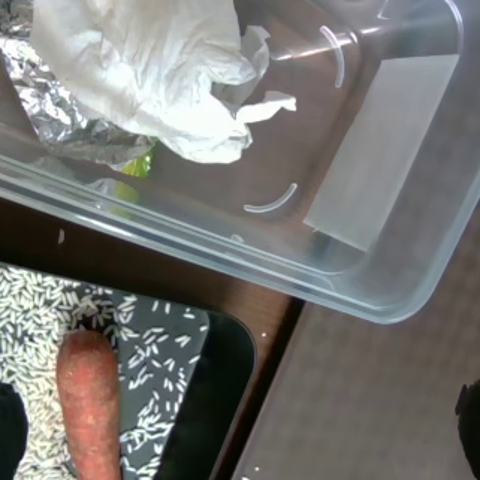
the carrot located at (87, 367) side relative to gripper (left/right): Left.
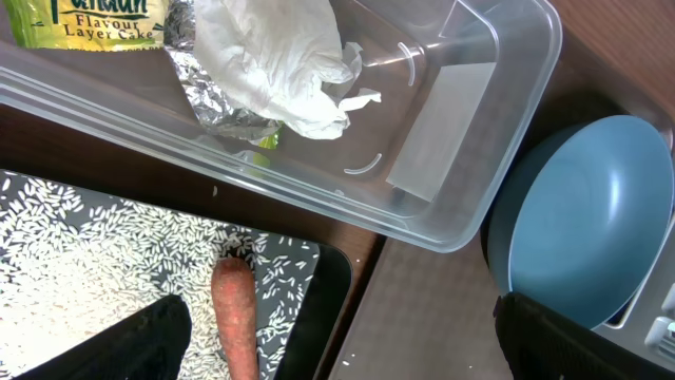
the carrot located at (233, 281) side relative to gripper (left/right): Left.
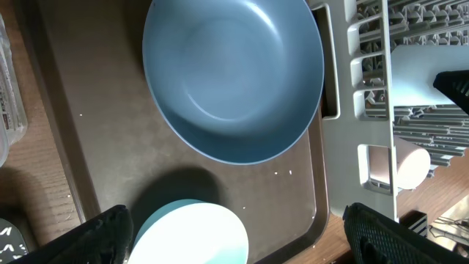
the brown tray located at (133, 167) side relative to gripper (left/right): Left.
